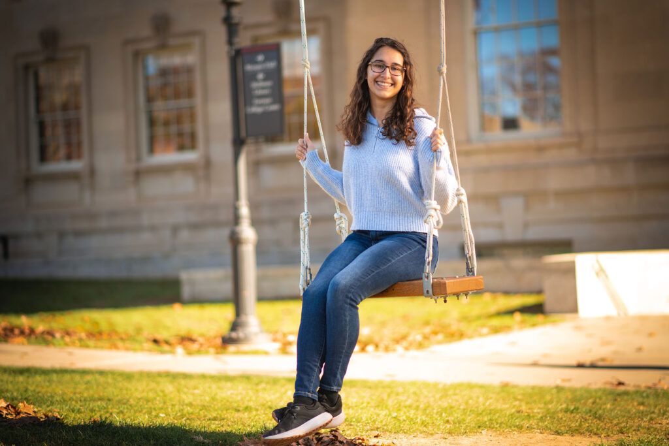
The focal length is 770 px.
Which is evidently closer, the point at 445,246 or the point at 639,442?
the point at 639,442

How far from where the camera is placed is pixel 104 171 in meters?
18.3

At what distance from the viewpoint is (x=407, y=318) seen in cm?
1089

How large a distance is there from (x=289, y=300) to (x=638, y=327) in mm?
5704

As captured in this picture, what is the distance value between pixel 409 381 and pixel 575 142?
9428 millimetres

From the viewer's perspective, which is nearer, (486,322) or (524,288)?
(486,322)

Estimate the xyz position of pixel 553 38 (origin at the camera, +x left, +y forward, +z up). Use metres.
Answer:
(-4.33, 15.14, 3.65)

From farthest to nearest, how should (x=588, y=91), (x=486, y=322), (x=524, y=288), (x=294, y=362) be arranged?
1. (x=588, y=91)
2. (x=524, y=288)
3. (x=486, y=322)
4. (x=294, y=362)

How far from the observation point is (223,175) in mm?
17219

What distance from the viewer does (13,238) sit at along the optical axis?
1880 cm

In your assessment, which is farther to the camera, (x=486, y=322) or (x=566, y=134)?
(x=566, y=134)

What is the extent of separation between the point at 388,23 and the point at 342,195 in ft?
38.7

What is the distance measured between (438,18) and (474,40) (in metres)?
0.87

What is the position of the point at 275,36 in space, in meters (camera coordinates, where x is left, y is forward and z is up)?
(1.32, 17.08, 4.15)

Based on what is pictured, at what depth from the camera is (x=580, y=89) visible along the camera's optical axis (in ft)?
48.2

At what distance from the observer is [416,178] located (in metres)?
4.32

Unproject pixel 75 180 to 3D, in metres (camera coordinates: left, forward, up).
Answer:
(6.26, 18.53, 1.03)

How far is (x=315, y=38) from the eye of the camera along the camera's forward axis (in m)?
16.8

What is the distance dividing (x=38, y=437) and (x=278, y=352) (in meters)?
4.57

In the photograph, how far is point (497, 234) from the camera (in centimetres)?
1506

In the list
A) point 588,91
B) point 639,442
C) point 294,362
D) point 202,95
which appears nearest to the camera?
point 639,442

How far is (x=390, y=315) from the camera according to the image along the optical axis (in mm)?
11125

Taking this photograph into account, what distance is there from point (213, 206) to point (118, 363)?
9.61 metres
